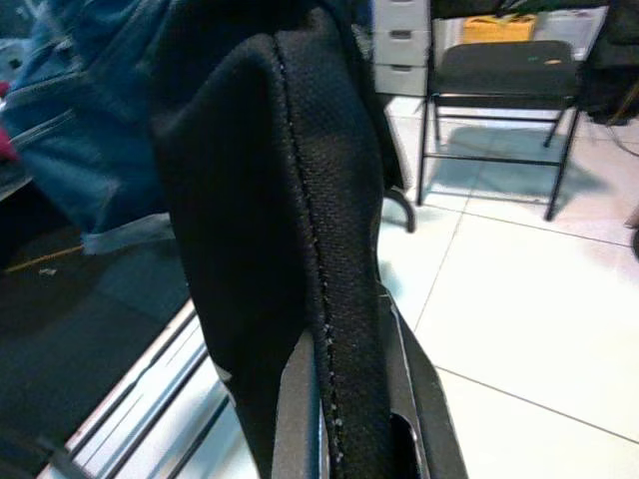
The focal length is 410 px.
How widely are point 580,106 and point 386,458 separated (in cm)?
124.6

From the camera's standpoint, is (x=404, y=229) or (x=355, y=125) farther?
(x=404, y=229)

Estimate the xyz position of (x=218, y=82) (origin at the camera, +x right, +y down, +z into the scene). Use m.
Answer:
(-0.027, -0.040, 0.103)

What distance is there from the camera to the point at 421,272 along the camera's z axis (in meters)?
1.120

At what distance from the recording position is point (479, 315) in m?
1.021

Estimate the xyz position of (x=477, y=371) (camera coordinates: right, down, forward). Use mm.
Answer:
(358, 309, 922)

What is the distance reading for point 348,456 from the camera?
2.46 inches

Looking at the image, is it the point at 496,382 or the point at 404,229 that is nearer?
the point at 496,382

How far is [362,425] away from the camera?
6.4 centimetres

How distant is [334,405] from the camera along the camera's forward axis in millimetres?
65

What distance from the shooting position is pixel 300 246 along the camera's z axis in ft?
0.236

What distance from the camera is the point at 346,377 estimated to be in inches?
2.61

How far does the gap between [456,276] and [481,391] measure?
0.320 metres

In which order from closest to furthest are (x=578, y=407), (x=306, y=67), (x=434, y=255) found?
(x=306, y=67), (x=578, y=407), (x=434, y=255)

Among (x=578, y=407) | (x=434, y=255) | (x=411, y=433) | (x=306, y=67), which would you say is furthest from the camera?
(x=434, y=255)

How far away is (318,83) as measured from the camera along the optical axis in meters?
0.082

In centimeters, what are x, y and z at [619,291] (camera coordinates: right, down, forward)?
(76.4, 14.1, 102.9)

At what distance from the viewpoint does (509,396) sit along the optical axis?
0.877m

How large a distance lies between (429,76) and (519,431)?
0.919 meters

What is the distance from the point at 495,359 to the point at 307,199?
3.276 ft

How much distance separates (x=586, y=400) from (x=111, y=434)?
1039mm

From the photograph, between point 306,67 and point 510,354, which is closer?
point 306,67

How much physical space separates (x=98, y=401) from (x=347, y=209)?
3.535ft
